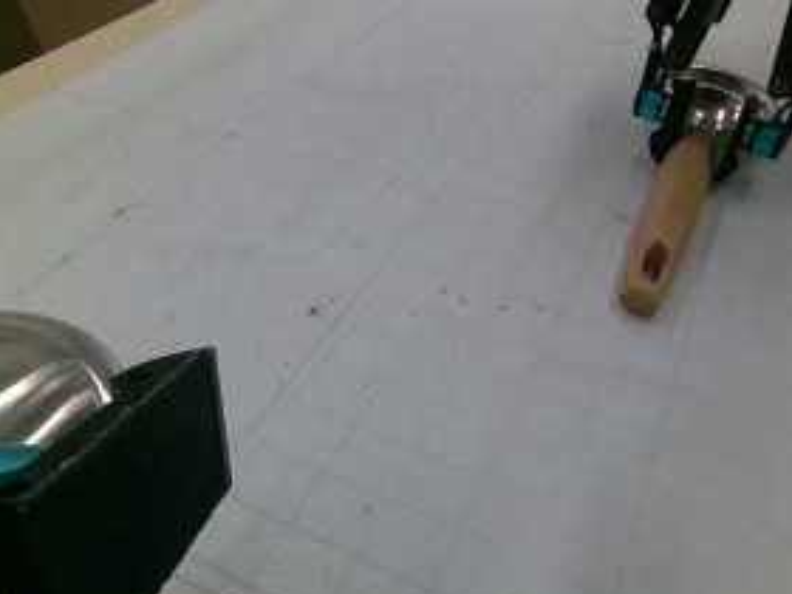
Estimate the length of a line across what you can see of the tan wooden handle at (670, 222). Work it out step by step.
Real size ≈ 2.3 cm
Edge pixels: (640, 212), (693, 230)
Apparent size = √((693 - 640)² + (230 - 212)²) = 56 px
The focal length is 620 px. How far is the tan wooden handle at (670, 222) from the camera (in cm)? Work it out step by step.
Depth = focal length · real size / apparent size = 620 · 2.3 / 56 = 25.5 cm
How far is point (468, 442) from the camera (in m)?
0.203
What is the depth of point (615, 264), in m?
0.263
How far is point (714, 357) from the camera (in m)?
0.229
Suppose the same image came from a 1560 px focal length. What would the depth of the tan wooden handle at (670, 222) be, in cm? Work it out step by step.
Depth = focal length · real size / apparent size = 1560 · 2.3 / 56 = 64.1 cm
